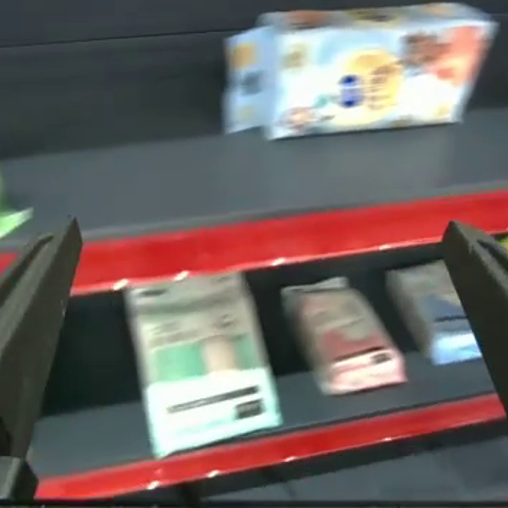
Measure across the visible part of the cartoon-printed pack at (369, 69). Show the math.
Real size ≈ 23.8 cm
Endpoints: (229, 77), (480, 64)
Size in the image = sqrt((480 - 229)^2 + (77 - 64)^2) = 251 px
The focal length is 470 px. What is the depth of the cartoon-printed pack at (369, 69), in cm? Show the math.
Depth = focal length * real size / size in the image = 470 * 23.8 / 251 = 44.6 cm
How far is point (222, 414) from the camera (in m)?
0.641
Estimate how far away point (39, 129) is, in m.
0.509
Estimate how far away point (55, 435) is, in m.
0.671
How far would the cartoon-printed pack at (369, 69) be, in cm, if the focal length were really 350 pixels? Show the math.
Depth = focal length * real size / size in the image = 350 * 23.8 / 251 = 33.2 cm
